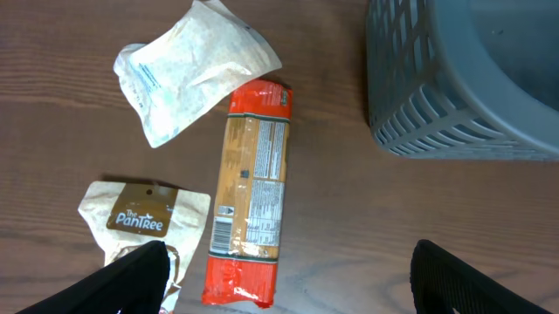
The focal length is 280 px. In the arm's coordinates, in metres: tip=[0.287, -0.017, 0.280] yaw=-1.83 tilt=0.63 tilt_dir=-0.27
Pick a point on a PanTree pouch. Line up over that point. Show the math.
PanTree pouch: pixel (134, 214)
Where the gripper would land: (279, 221)
Error right in the image: about -0.179 m
Error up in the image: about 0.008 m
Image right, in the arm's axes = (cos(yaw), sin(yaw)) = (cos(-1.83), sin(-1.83)) = (-0.256, -0.967)
Image up, in the arm's axes = (-sin(yaw), cos(yaw)) = (0.967, -0.256)
Move = error right * image right + error up * image up = -0.179 * (-0.256, -0.967) + 0.008 * (0.967, -0.256) = (0.054, 0.171) m
Goal = tip + move = (0.287, -0.017) + (0.054, 0.171) = (0.341, 0.154) m
Distance to move = sqrt(0.054^2 + 0.171^2) = 0.179 m
Lined up to begin with (within 0.02 m)? 0.179 >= 0.02, so no
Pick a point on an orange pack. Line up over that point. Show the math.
Orange pack: pixel (241, 271)
Where the gripper would land: (279, 221)
Error right in the image: about -0.046 m
Error up in the image: about -0.060 m
Image right, in the arm's axes = (cos(yaw), sin(yaw)) = (cos(-1.83), sin(-1.83)) = (-0.256, -0.967)
Image up, in the arm's axes = (-sin(yaw), cos(yaw)) = (0.967, -0.256)
Move = error right * image right + error up * image up = -0.046 * (-0.256, -0.967) + (-0.060) * (0.967, -0.256) = (-0.046, 0.060) m
Goal = tip + move = (0.287, -0.017) + (-0.046, 0.060) = (0.241, 0.043) m
Distance to move = sqrt((-0.046)^2 + 0.060^2) = 0.076 m
Lined up to begin with (within 0.02 m)? 0.076 >= 0.02, so no
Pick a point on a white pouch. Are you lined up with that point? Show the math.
White pouch: pixel (179, 72)
Where the gripper would land: (279, 221)
Error right in the image: about -0.134 m
Error up in the image: about 0.193 m
Image right, in the arm's axes = (cos(yaw), sin(yaw)) = (cos(-1.83), sin(-1.83)) = (-0.256, -0.967)
Image up, in the arm's axes = (-sin(yaw), cos(yaw)) = (0.967, -0.256)
Move = error right * image right + error up * image up = -0.134 * (-0.256, -0.967) + 0.193 * (0.967, -0.256) = (0.221, 0.080) m
Goal = tip + move = (0.287, -0.017) + (0.221, 0.080) = (0.508, 0.063) m
Distance to move = sqrt(0.221^2 + 0.080^2) = 0.235 m
Lined up (within 0.02 m)? 0.235 >= 0.02, so no
